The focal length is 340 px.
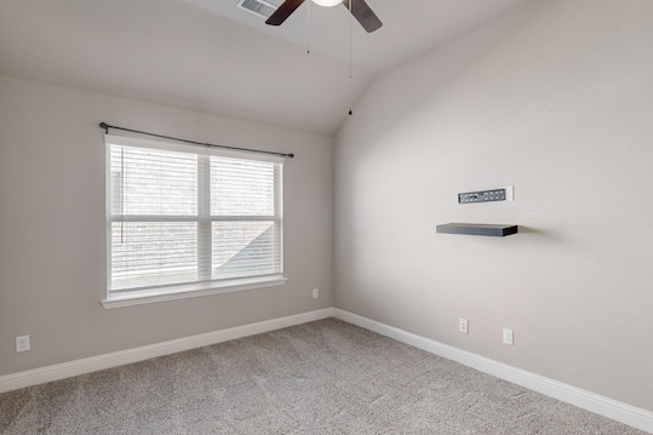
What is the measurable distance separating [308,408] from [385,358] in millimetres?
1066

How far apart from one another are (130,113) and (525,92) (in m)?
3.25

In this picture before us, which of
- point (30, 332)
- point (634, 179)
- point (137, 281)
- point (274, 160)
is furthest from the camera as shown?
point (274, 160)

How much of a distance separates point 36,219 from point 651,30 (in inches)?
170

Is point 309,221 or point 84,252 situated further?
point 309,221

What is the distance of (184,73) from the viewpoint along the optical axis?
9.67ft

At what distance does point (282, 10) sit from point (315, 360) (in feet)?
8.91

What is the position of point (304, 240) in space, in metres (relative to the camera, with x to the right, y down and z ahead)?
(-0.27, 0.28, 4.17)

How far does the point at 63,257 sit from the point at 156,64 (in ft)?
5.74

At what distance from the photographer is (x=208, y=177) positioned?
3.50m

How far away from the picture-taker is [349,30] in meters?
2.89

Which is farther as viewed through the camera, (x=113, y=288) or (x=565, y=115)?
(x=113, y=288)

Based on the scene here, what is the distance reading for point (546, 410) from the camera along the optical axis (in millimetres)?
2317

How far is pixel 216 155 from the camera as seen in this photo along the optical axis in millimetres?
3494

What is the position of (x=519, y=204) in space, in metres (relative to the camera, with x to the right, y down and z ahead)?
(1.45, -0.10, 2.65)

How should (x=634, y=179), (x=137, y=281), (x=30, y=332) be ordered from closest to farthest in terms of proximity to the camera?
1. (x=634, y=179)
2. (x=30, y=332)
3. (x=137, y=281)

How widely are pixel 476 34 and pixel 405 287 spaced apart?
2346 mm

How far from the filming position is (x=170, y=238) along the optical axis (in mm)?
3278

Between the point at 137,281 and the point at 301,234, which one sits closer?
the point at 137,281

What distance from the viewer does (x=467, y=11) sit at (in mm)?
2678

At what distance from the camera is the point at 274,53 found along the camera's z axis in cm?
306

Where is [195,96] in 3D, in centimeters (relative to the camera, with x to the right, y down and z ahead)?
(-124, -115, 320)

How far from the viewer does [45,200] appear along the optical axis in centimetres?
261
